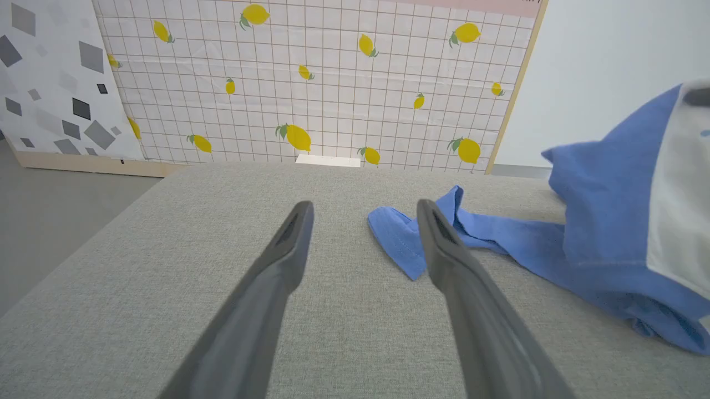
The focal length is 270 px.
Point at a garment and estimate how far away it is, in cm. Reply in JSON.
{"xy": [639, 284], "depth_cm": 19.7}
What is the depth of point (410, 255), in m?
0.249
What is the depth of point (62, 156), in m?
1.010
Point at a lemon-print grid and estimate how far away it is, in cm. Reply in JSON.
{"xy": [348, 106], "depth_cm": 89.8}
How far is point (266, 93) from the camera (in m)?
0.882
